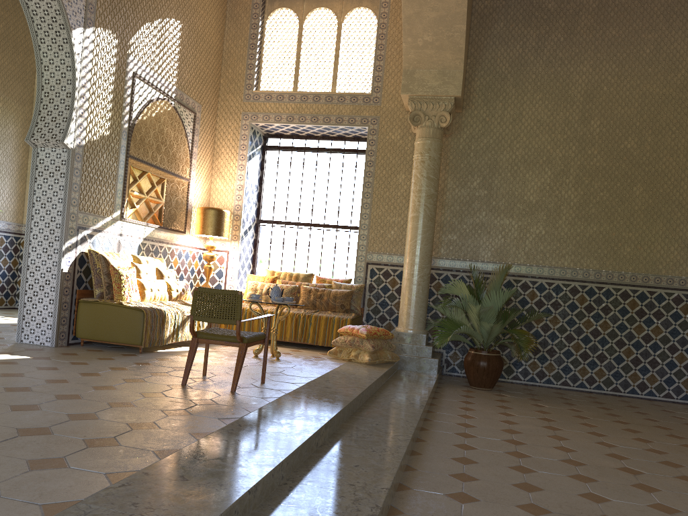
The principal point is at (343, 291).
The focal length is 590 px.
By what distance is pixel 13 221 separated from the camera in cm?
1490

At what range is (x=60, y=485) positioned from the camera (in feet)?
12.0

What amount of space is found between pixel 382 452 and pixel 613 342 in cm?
830

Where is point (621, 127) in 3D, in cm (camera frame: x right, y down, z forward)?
(570, -336, 1223)

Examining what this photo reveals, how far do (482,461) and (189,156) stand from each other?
9425 millimetres

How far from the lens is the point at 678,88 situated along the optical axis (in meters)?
12.0

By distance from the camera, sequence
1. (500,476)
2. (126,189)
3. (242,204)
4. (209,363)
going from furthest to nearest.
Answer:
(242,204) → (126,189) → (209,363) → (500,476)

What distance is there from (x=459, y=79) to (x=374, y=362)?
19.2 feet

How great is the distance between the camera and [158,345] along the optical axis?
9785 millimetres

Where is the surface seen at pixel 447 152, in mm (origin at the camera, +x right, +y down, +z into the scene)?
(2248, -3032, 12970)

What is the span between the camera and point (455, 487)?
546 cm

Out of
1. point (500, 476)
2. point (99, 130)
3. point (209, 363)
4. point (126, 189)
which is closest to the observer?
point (500, 476)

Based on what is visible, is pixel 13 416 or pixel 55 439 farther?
pixel 13 416

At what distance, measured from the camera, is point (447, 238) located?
13.0m

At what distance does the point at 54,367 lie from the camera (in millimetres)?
7563

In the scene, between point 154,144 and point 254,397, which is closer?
point 254,397

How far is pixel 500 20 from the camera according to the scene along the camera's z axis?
12.8m

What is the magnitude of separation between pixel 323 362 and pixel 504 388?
3.89m

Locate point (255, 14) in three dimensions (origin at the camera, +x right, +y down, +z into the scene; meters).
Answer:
(-2.07, -6.48, 13.93)

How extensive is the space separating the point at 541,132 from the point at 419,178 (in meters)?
2.85

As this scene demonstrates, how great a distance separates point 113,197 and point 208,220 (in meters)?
2.70

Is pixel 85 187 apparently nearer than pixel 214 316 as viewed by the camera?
No

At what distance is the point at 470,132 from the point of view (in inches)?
506
